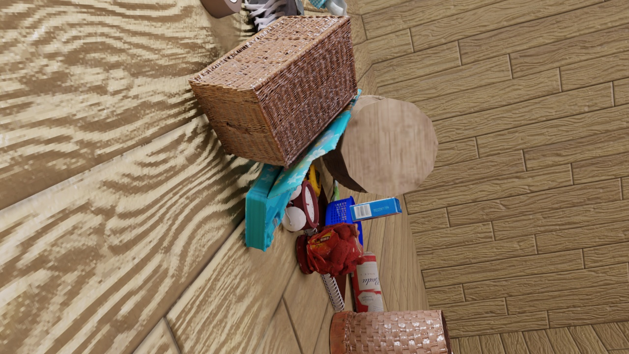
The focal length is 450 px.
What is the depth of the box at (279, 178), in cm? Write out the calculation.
Opposite edges: (359, 89), (254, 248)
Actual size ≈ 26.1 cm
Size in the image = sqrt((359 - 254)^2 + (248 - 89)^2) = 191 px
Distance = focal length * actual size / size in the image = 450 * 26.1 / 191 = 61.5 cm
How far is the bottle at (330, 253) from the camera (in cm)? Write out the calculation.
Opposite edges: (296, 250), (363, 250)
Actual size ≈ 11.5 cm
Size in the image = 363 - 296 = 67 px
Distance = focal length * actual size / size in the image = 450 * 11.5 / 67 = 77.2 cm
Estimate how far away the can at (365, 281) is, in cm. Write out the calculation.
Opposite edges: (364, 252), (374, 311)
Actual size ≈ 14.6 cm
Size in the image = sqrt((374 - 364)^2 + (311 - 252)^2) = 60 px
Distance = focal length * actual size / size in the image = 450 * 14.6 / 60 = 109.5 cm
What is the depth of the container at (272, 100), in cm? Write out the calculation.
Opposite edges: (205, 114), (349, 18)
Actual size ≈ 22.0 cm
Size in the image = sqrt((349 - 205)^2 + (114 - 18)^2) = 173 px
Distance = focal length * actual size / size in the image = 450 * 22.0 / 173 = 57.2 cm
